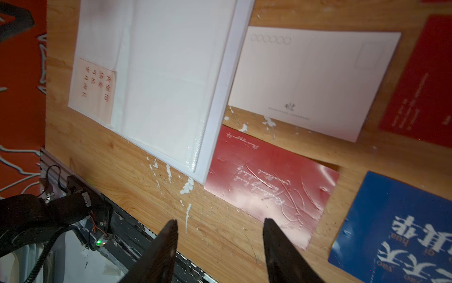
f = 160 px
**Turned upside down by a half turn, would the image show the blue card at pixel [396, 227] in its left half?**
Yes

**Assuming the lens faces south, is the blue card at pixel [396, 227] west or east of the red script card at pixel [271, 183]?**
West

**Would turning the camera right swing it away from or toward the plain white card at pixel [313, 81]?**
Toward

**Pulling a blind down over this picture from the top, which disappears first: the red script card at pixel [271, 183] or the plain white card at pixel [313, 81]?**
The plain white card

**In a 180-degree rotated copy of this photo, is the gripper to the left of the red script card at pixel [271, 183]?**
No

